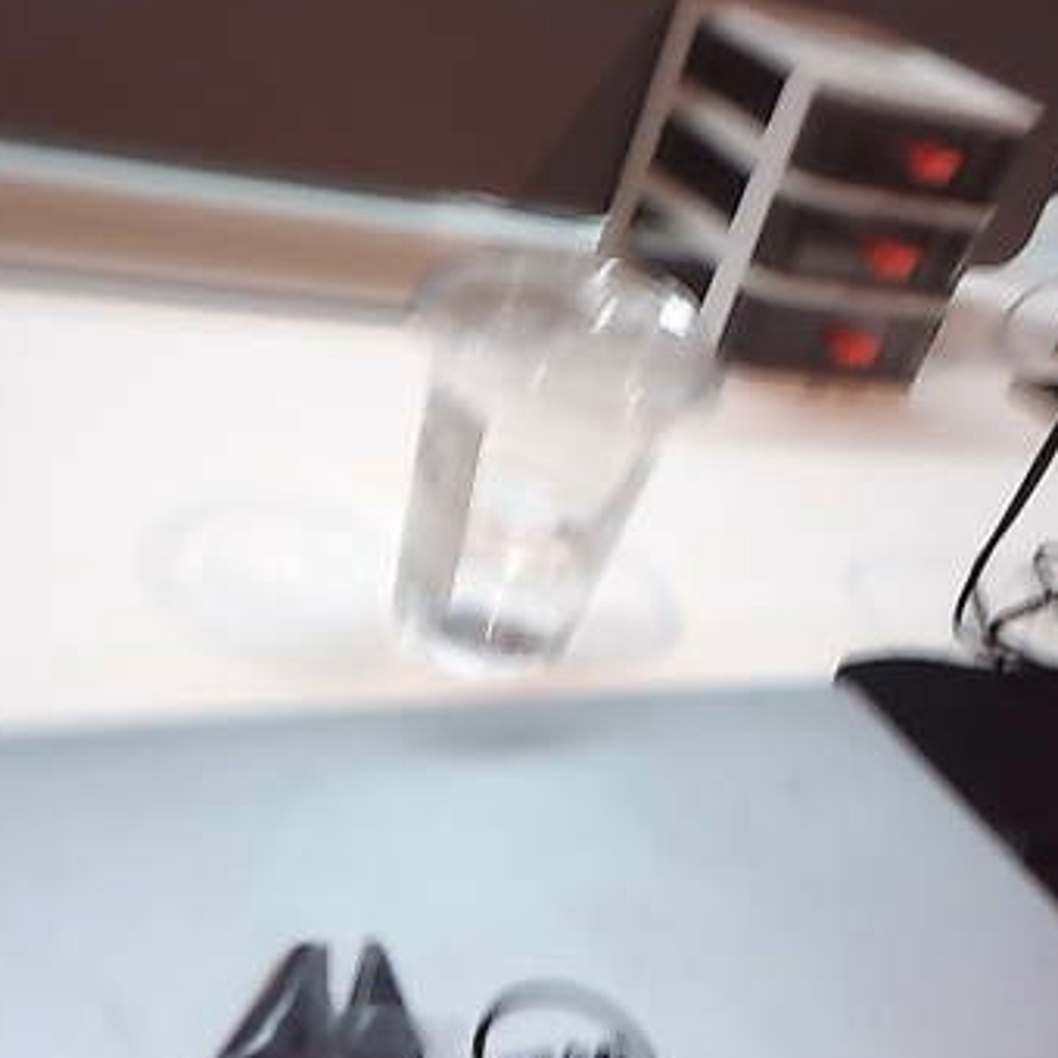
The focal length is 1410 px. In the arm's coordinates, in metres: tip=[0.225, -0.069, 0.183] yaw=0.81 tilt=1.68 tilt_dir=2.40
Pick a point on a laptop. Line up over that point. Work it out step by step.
Laptop: pixel (82, 935)
Going straight down, the gripper lands: below the image
Gap right in the image ≈ -0.039 m
Gap up in the image ≈ 0.148 m
Image right, in the arm's axes = (cos(yaw), sin(yaw)) = (cos(0.81), sin(0.81)) = (0.689, 0.724)
Image up, in the arm's axes = (-sin(yaw), cos(yaw)) = (-0.724, 0.689)
Move = gap right × image right + gap up × image up = -0.039 × (0.689, 0.724) + 0.148 × (-0.724, 0.689) = (-0.134, 0.074) m
Target = tip + move = (0.225, -0.069) + (-0.134, 0.074) = (0.091, 0.005) m
Length of the move = √((-0.134)² + 0.074²) = 0.153 m
Lined up before moving (within 0.02 m)? 0.153 ≥ 0.02, so no
